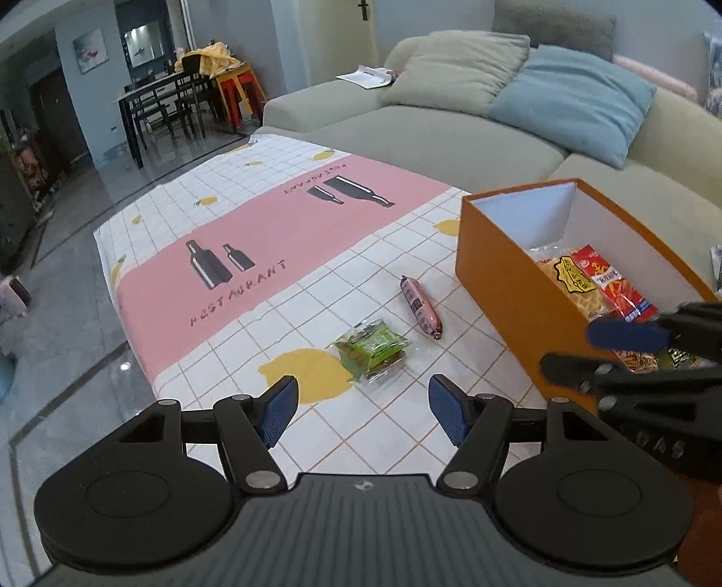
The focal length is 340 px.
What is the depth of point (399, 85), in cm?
102.5
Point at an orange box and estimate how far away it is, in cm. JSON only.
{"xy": [501, 288], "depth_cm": 33.0}
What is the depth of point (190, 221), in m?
0.626
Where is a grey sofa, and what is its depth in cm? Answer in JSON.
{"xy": [428, 135], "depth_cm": 80.8}
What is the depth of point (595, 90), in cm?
63.6
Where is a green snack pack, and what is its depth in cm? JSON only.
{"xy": [373, 348], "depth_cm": 32.7}
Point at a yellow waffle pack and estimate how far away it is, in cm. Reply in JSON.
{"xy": [571, 280], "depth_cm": 32.7}
